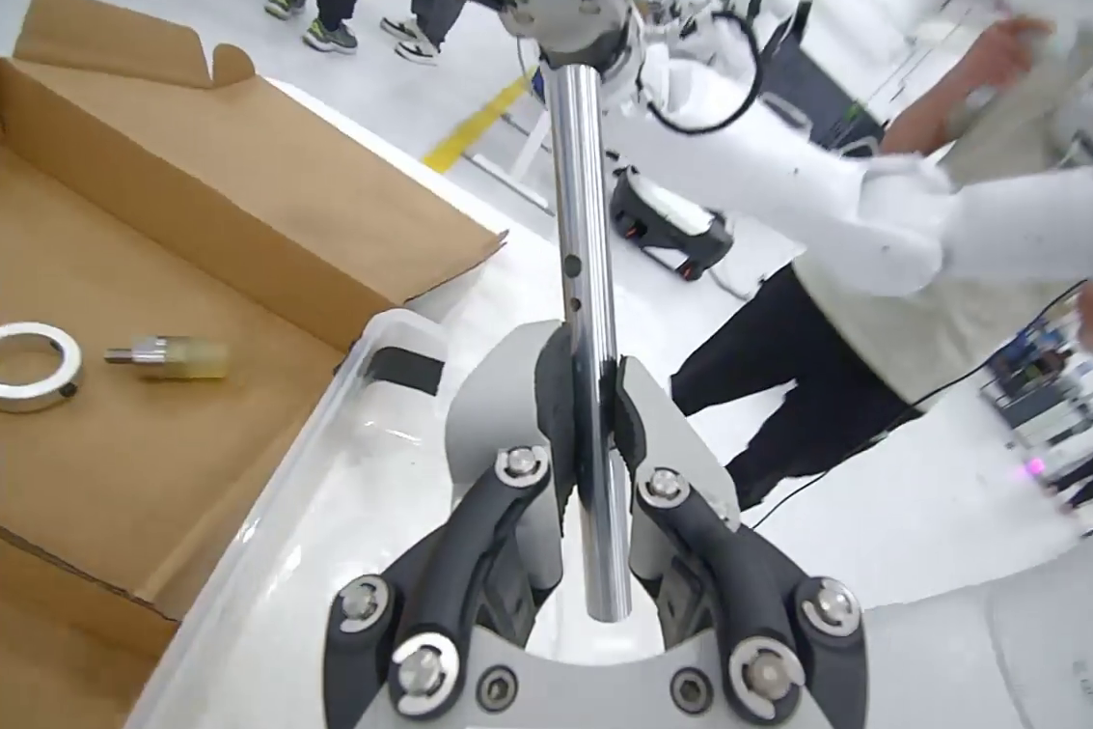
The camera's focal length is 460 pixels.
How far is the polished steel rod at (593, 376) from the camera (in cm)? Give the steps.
Real size: about 15.3 cm
Opposite edges: (570, 66), (612, 621)
Apparent size = sqrt((612 - 570)^2 + (621 - 66)^2) = 557 px
Depth = focal length * real size / apparent size = 460 * 15.3 / 557 = 12.6 cm
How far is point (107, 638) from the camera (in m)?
0.180
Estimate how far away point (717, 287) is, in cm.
284.9
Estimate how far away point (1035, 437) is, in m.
3.634
